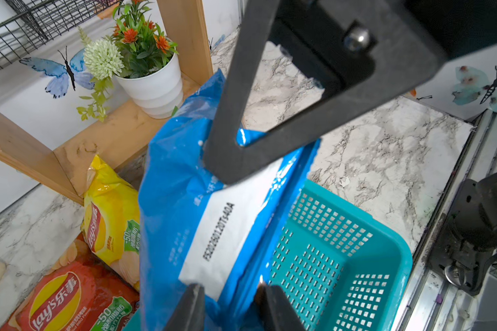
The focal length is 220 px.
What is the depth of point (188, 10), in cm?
40.6
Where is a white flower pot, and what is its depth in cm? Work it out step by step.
Location: (155, 92)
Endpoints: (133, 100), (182, 81)
Apparent size = √((182 − 133)² + (100 − 81)²) = 53 px
Physical size ≈ 10.2 cm
Distance from the camera = focal length × physical size / apparent size = 220 × 10.2 / 53 = 42.3 cm
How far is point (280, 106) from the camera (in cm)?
58.6
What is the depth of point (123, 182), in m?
0.399
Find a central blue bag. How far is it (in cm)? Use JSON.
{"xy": [211, 226], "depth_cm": 8.5}
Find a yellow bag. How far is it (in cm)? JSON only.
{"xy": [111, 206], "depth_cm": 35.6}
